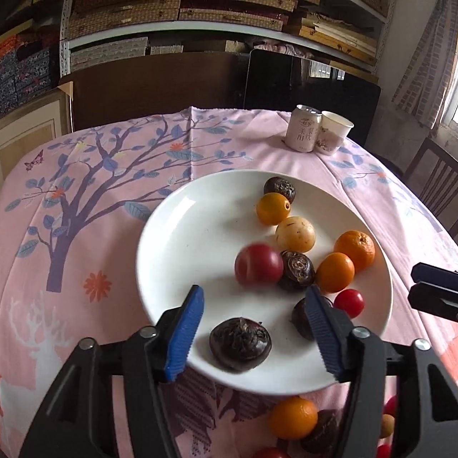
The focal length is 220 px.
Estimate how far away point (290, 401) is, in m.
0.124
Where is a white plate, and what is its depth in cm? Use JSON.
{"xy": [192, 238], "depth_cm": 22.4}
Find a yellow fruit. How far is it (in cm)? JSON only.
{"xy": [272, 209], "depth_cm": 23.3}
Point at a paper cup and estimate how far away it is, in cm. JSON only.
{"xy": [335, 126], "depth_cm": 38.4}
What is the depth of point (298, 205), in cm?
28.7
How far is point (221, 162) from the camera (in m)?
0.349
